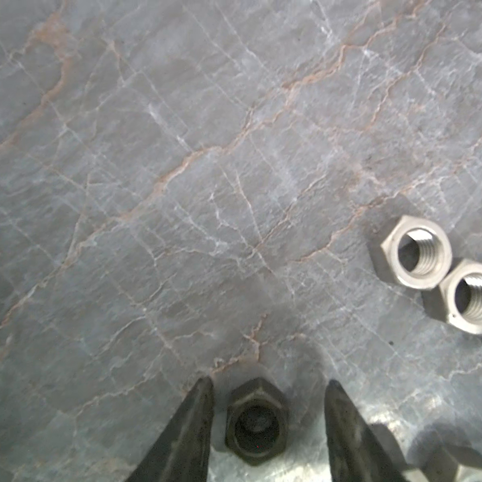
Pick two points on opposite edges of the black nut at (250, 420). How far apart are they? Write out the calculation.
Physical size ~ 2.0 cm
Endpoints: (227, 419), (287, 423)
Size in pixels = sqrt((287 - 227)**2 + (423 - 419)**2) = 60 px
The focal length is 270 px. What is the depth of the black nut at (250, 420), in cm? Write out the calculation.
Depth = focal length * physical size / size in pixels = 270 * 2.0 / 60 = 9.0 cm
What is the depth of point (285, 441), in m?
0.088
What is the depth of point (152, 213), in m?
0.097
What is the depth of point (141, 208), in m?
0.097
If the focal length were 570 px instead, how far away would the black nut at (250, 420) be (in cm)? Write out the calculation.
Depth = focal length * physical size / size in pixels = 570 * 2.0 / 60 = 19.0 cm
